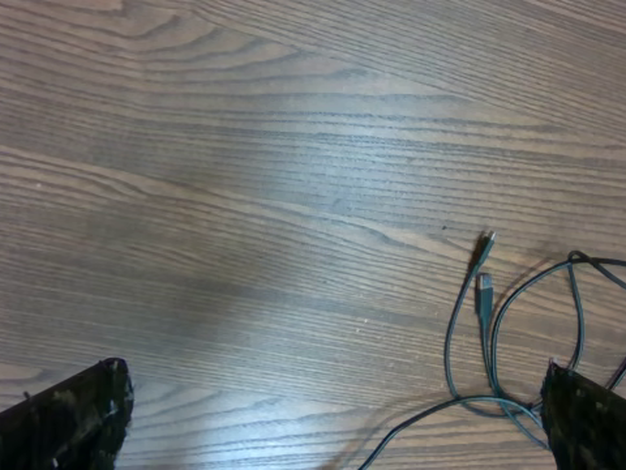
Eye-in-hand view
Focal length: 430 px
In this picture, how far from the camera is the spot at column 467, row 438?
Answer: 39.3 cm
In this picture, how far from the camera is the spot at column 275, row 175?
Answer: 34.5 cm
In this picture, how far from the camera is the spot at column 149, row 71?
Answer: 32.6 cm
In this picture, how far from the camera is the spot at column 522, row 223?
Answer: 37.4 cm
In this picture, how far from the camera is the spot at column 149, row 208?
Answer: 33.7 cm
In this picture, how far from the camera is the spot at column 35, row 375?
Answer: 34.2 cm
